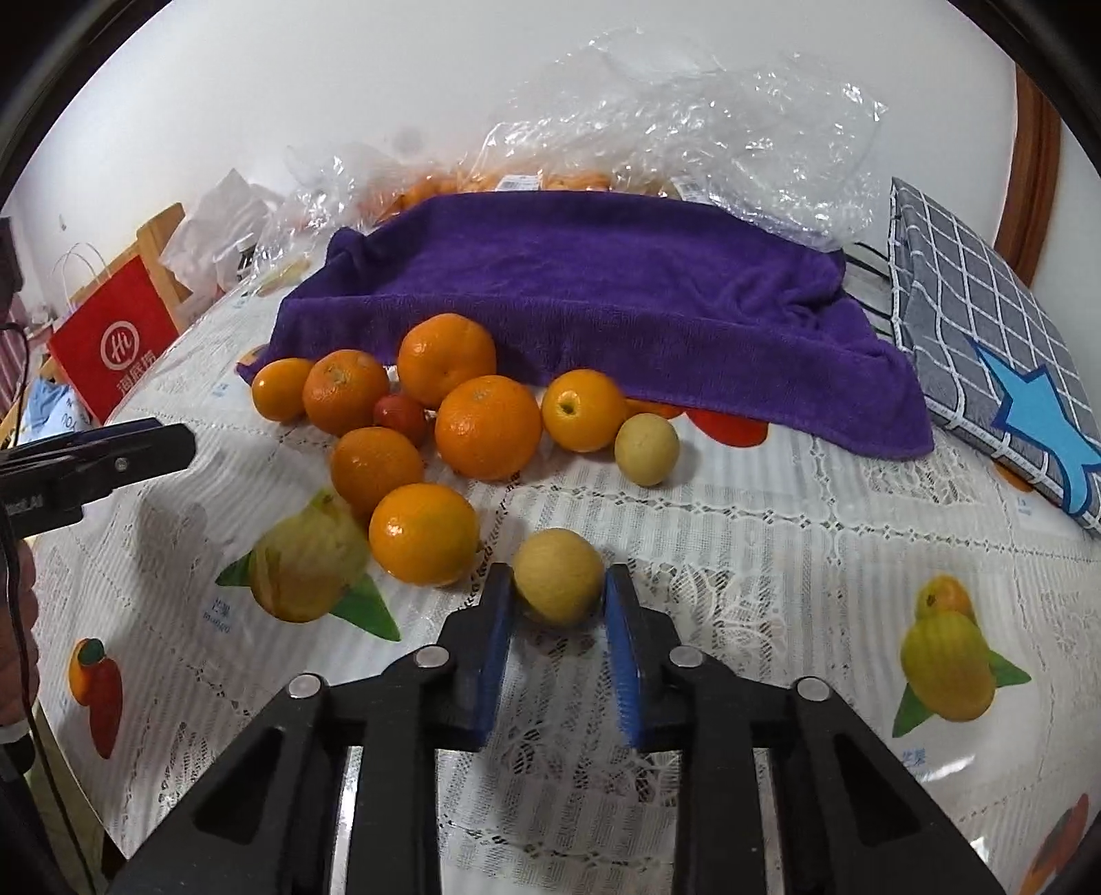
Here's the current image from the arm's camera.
Tap the pale yellow fruit near (x=647, y=440) on its side nearest the small red fruit near (x=398, y=412). Does it scoot right or left as the camera sees it?
Answer:
right
If the camera photo were rotated 180 degrees, which side of the pale yellow fruit near (x=647, y=440) would the small red fruit near (x=398, y=412) appear on: left or right?
Answer:
right
